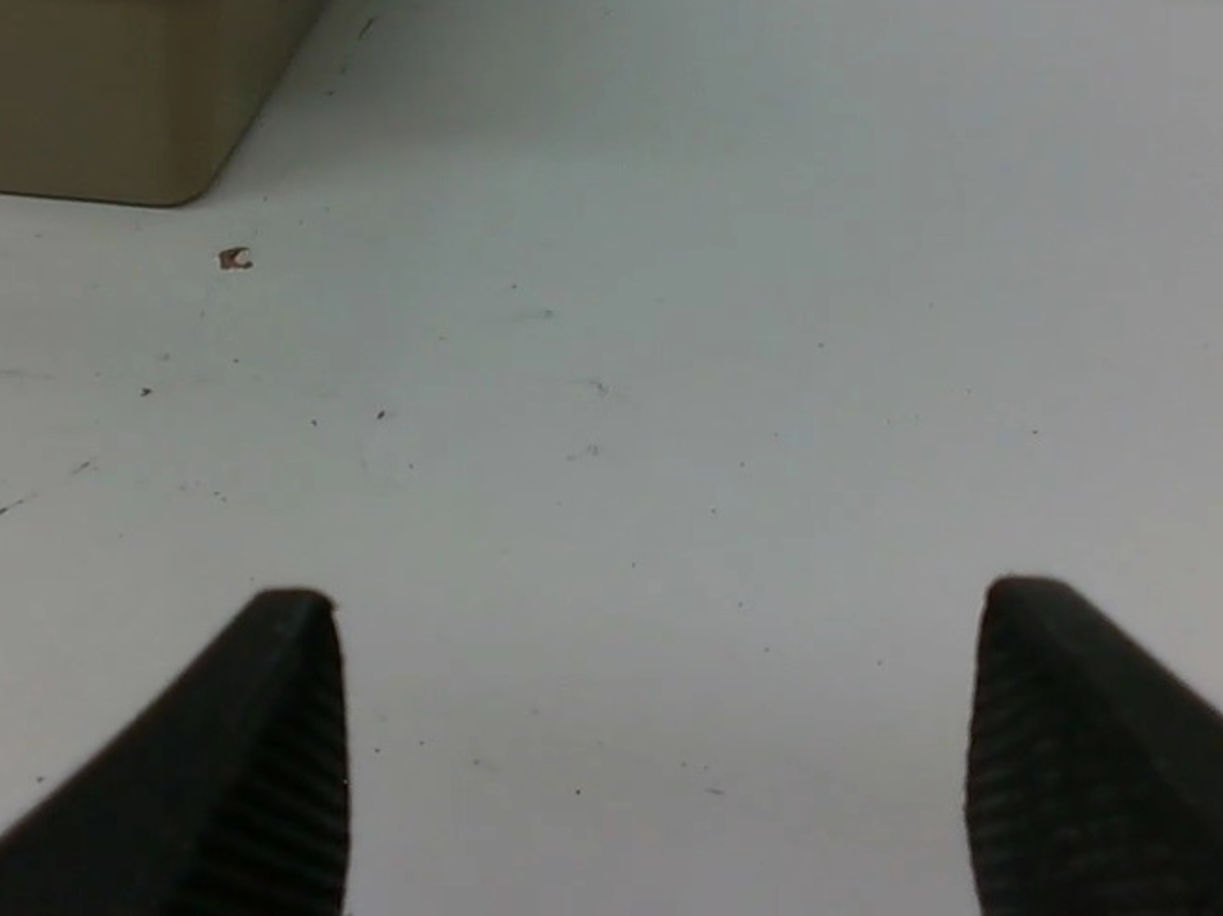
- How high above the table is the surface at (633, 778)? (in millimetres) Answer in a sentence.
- Its height is 0 mm.
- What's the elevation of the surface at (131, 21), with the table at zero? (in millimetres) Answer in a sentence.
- Its height is 65 mm.
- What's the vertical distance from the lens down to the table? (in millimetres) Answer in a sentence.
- The camera is at 245 mm.
